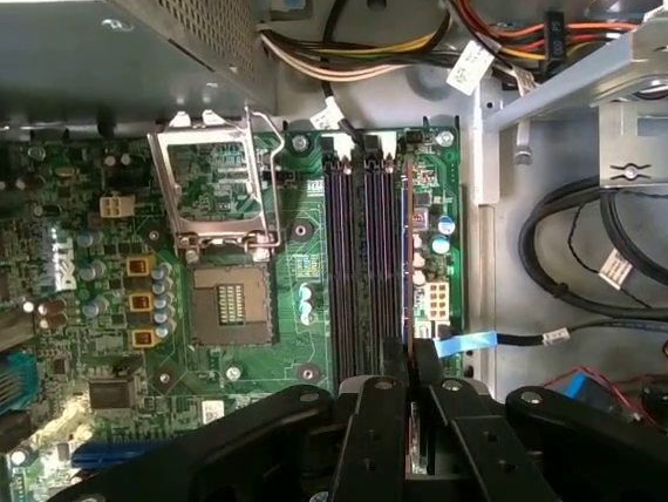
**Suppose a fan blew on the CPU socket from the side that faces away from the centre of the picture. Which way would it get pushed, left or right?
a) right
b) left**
a

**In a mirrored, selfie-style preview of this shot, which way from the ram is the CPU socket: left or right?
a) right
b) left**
a

